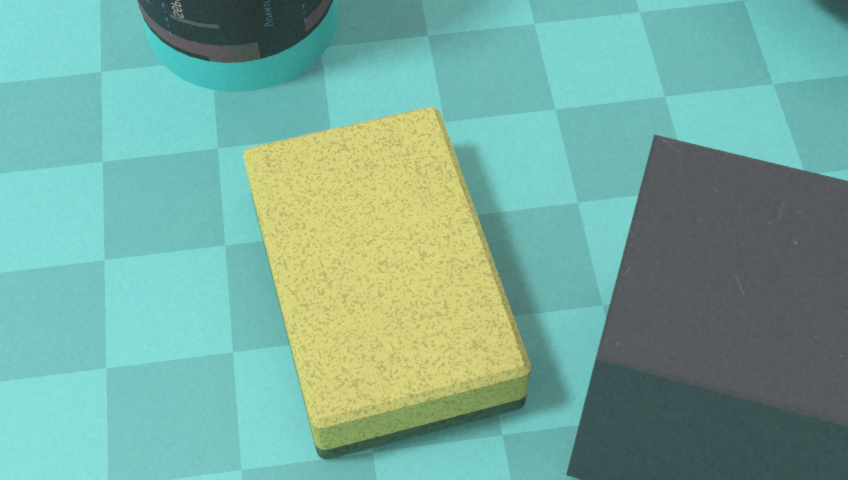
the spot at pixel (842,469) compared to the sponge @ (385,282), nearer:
spot at pixel (842,469)
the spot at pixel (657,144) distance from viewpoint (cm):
32.2
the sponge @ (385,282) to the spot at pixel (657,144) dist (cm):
8.5
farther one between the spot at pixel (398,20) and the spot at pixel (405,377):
spot at pixel (398,20)
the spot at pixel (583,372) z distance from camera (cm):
37.1
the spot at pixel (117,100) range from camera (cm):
42.2
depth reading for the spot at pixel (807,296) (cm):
30.0
